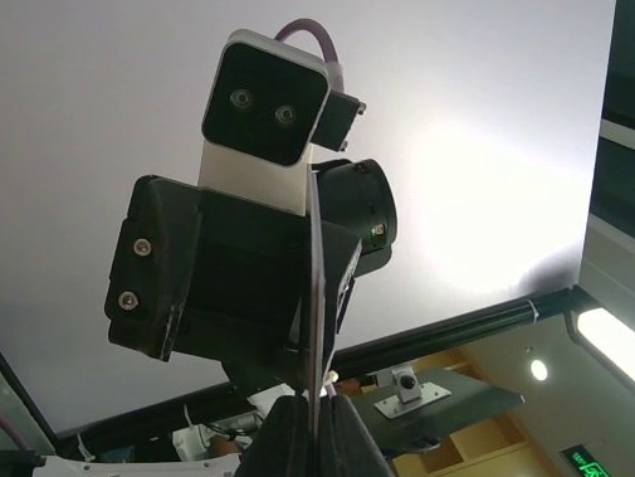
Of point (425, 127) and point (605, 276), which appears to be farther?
point (605, 276)

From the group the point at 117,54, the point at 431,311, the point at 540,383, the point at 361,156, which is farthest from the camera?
the point at 540,383

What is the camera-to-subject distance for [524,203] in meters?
0.762

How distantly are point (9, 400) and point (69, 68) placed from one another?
455 mm

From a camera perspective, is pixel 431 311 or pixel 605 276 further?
pixel 605 276

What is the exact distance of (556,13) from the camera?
0.637 meters

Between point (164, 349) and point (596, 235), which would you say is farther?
point (596, 235)

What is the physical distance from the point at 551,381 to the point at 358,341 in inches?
115.33

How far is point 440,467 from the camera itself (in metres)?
3.629

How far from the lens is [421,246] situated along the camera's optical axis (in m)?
0.753

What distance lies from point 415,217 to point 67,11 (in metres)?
0.506

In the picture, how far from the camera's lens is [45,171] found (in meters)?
0.577

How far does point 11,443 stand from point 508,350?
347.3 cm

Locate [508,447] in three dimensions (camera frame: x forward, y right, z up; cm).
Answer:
(357.4, 139.0, -152.0)

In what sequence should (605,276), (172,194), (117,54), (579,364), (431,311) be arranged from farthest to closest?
(579,364) > (605,276) > (431,311) > (117,54) > (172,194)

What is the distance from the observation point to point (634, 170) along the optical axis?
2522mm

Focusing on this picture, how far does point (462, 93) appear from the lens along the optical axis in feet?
2.152

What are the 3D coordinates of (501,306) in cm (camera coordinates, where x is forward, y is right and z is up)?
(85.2, 31.5, -11.7)

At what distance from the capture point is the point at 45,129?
0.556 m

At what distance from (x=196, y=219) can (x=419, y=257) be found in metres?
0.625

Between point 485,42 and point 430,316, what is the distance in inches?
16.78

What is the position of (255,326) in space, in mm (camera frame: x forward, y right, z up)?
(205, -26, -37)

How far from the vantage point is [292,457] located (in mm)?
70
